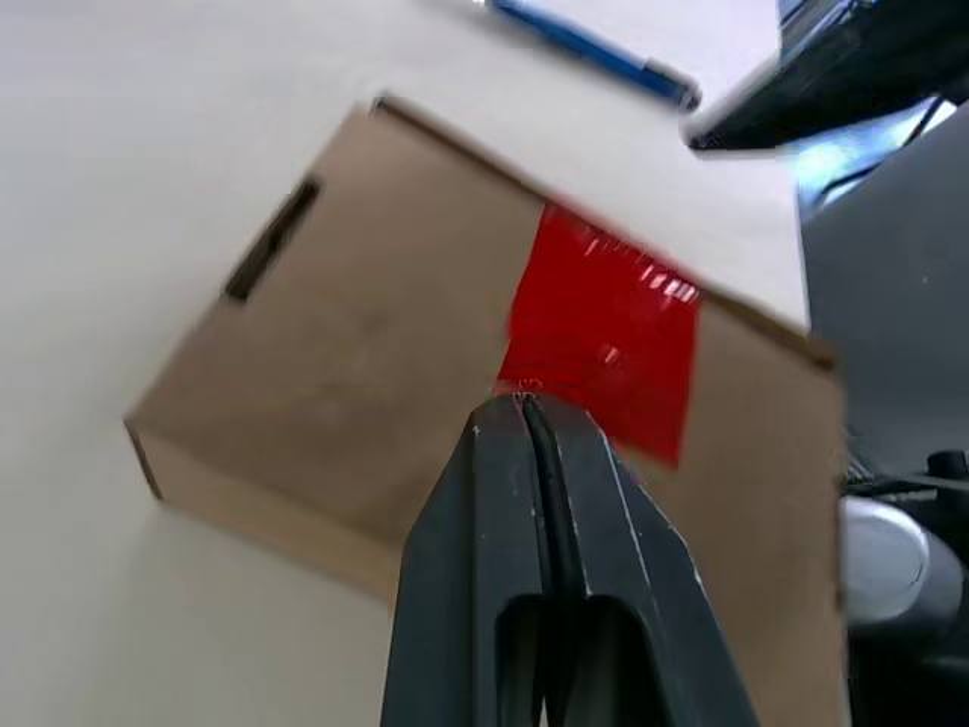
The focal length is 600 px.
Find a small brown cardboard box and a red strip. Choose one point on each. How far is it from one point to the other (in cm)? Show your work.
Small brown cardboard box: pixel (300, 423), depth ≈ 9.9 cm
Red strip: pixel (603, 317), depth ≈ 12.9 cm
Offset across the image ≈ 5.9 cm
Depth offset = 12.9 - 9.9 = 3.0 cm
Straight-line distance = √(offset across the image² + depth offset²) = √(5.9² + 3.0²) = 6.6 cm
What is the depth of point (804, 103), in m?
0.120
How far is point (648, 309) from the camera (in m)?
0.134
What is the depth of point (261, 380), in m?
0.100
